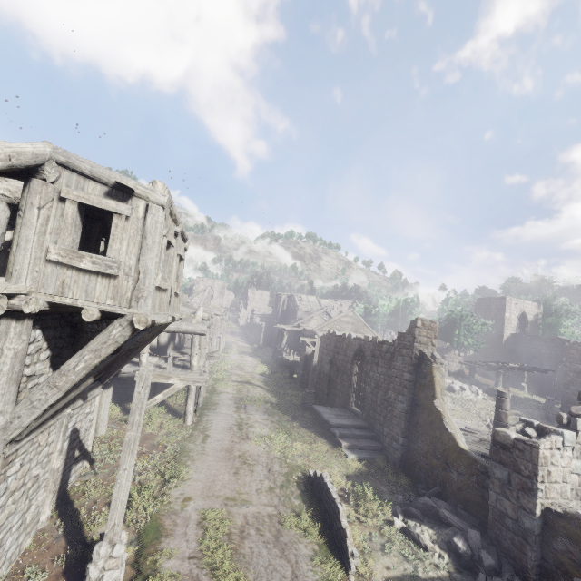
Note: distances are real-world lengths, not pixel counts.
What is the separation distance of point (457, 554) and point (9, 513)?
11.4m

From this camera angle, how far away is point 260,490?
9930 mm

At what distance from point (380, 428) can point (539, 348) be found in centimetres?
2892

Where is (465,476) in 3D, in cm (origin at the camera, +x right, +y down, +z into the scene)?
(619, 658, 1029)

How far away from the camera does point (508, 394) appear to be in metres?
12.3

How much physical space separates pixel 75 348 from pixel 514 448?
1290cm

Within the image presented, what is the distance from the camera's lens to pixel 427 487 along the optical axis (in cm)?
1177

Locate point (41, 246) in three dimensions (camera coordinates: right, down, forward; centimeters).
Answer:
(-500, -88, 582)

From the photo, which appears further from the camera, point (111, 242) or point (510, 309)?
point (510, 309)

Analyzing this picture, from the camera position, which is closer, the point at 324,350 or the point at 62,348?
the point at 62,348

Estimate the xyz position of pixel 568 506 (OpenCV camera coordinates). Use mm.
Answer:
(7419, 5749, 7746)

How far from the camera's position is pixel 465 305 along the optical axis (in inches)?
2694

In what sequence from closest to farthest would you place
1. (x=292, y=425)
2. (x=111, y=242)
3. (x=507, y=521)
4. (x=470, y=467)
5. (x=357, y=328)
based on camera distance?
(x=111, y=242) → (x=507, y=521) → (x=470, y=467) → (x=292, y=425) → (x=357, y=328)

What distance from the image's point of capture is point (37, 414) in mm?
5660

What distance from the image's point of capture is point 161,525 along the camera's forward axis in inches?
313

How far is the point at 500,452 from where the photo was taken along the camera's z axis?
29.3 feet

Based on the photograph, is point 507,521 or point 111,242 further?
point 507,521

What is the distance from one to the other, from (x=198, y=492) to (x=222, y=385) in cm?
1198

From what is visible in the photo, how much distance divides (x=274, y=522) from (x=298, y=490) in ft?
6.27

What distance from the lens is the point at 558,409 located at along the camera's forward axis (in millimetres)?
26750

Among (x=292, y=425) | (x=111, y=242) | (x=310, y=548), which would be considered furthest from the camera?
(x=292, y=425)

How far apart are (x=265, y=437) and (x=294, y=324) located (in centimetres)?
2882

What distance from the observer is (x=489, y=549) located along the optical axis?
864 cm
